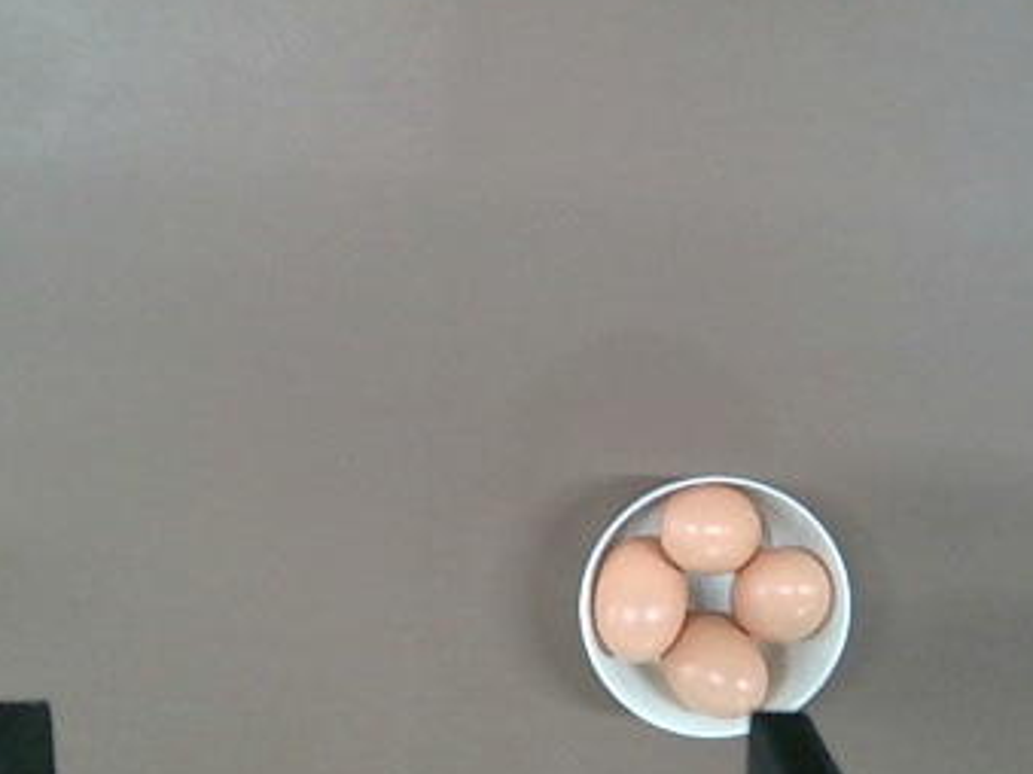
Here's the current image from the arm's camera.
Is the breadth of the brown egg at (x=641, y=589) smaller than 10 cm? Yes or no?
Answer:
Yes
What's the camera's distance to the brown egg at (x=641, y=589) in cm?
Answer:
51.8 cm
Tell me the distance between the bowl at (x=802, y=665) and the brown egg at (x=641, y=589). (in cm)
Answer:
8.4 cm
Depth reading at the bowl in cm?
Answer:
53.0 cm
